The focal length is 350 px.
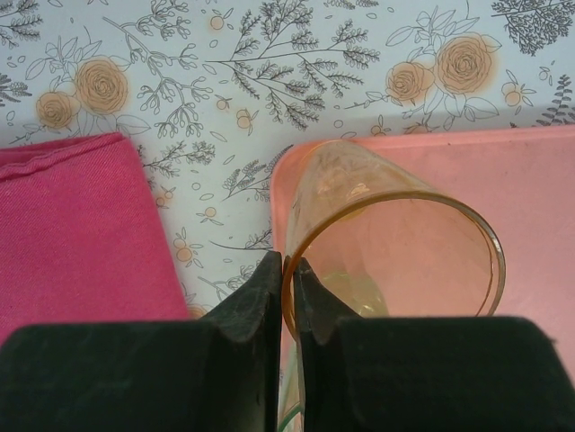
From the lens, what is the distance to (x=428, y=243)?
0.163 meters

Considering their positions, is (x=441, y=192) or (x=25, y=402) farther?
(x=441, y=192)

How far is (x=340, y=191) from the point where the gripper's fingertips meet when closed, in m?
0.037

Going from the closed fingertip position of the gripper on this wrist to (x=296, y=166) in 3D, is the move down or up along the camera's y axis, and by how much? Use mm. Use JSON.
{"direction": "up", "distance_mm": 56}

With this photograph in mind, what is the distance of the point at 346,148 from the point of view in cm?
23.9

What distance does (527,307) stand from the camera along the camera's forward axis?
284mm

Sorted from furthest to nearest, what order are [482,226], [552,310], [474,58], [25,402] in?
1. [552,310]
2. [474,58]
3. [482,226]
4. [25,402]

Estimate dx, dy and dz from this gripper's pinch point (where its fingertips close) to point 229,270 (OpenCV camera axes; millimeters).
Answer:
(-46, 25, 138)

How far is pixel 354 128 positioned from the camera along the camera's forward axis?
0.847 ft

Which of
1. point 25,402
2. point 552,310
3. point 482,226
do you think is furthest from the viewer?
point 552,310

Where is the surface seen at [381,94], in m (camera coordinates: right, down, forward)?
(0.070, -0.088, 0.252)

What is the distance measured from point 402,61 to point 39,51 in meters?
0.261

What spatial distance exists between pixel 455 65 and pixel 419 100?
0.033 m

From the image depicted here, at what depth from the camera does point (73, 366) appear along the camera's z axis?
0.104 feet

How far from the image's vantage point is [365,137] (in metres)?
0.257

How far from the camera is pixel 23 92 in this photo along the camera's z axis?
25.9 centimetres

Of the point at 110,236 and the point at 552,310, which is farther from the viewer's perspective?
the point at 552,310

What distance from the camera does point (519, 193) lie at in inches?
10.37

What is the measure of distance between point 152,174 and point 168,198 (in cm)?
2.2

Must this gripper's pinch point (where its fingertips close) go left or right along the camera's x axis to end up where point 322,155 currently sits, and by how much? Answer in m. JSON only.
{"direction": "right", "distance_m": 0.024}

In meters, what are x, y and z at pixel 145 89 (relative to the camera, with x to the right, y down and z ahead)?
(-0.102, -0.093, 0.256)

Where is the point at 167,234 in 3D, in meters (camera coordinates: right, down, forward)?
(-0.093, 0.014, 0.281)

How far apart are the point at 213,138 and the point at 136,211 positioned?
0.079 metres

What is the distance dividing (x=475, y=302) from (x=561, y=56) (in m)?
0.215

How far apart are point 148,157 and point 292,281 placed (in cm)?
18.9

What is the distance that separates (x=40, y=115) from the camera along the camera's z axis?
0.262 meters

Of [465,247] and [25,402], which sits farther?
[465,247]
